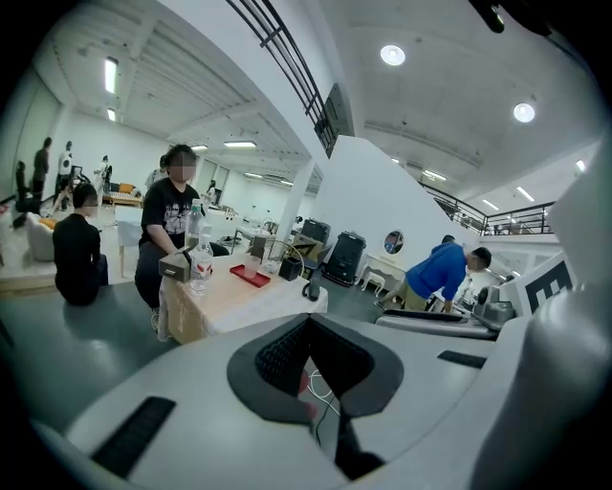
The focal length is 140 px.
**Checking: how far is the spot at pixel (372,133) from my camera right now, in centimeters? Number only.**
477.9

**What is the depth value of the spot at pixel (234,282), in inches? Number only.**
23.6

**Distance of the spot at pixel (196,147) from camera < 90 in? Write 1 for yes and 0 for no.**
0

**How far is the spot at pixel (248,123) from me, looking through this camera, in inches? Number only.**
90.2

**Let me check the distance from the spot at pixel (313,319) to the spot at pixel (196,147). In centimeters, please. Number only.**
579.2

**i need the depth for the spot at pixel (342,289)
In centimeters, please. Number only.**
268.1

